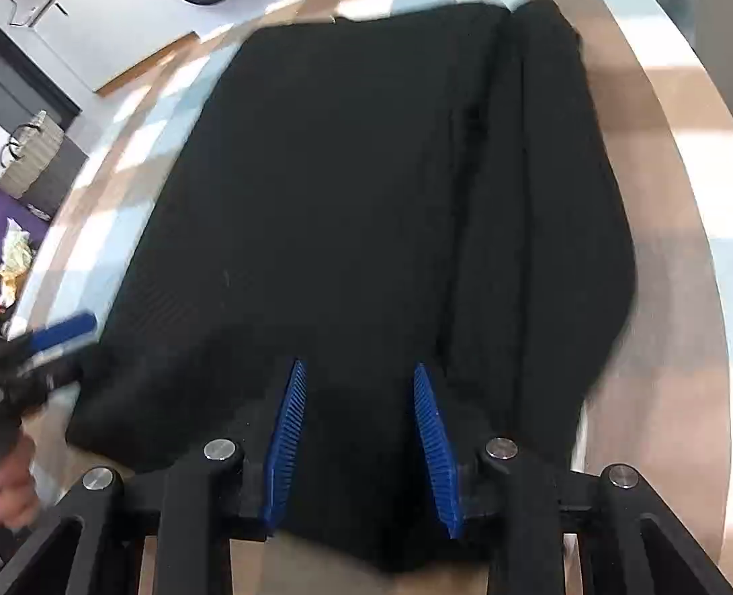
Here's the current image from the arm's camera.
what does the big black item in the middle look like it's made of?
It looks like soft fabric.
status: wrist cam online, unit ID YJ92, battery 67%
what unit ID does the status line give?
The unit ID is YJ92.
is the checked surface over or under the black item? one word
Under
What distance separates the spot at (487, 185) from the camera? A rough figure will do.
7 inches
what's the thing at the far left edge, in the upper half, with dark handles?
It looks like a light-coloured woven basket or bag.
